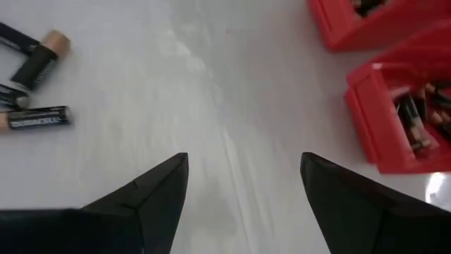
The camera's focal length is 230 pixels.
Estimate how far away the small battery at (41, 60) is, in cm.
16.7
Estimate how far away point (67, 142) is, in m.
0.165
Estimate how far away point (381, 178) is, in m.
0.229
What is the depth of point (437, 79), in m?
0.266
